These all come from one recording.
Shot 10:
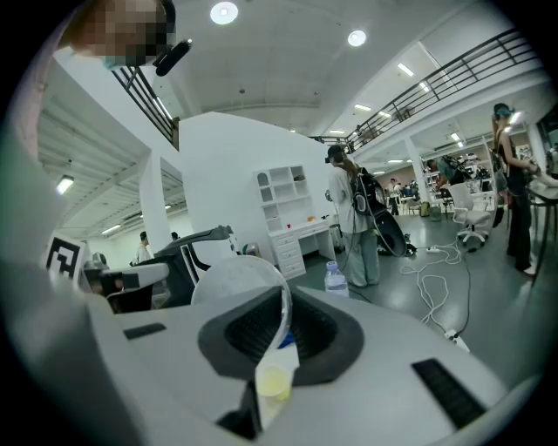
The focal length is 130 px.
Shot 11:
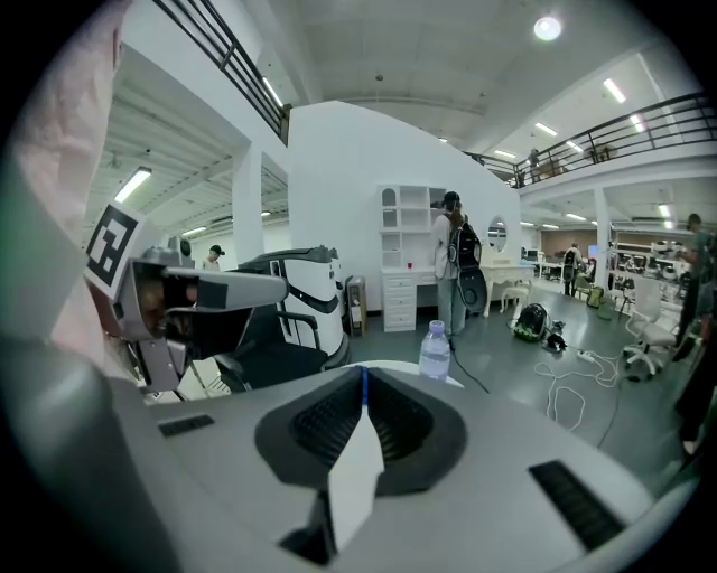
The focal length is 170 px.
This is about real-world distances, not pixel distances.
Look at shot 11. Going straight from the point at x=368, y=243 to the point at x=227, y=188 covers 9.7 ft.
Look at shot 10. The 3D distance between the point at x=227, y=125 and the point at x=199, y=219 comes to 6.6 ft.
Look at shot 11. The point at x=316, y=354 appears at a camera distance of 3.1 ft.
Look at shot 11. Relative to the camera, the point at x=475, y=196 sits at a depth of 7.2 ft.
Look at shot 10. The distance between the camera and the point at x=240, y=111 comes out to 15.0 ft.
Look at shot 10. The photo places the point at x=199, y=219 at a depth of 6.9 ft.
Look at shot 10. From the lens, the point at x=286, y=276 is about 6.4 ft away.
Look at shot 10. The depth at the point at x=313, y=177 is 8.7 ft.
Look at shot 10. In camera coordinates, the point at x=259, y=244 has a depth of 7.8 ft.
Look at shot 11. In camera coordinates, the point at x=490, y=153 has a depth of 14.0 ft.
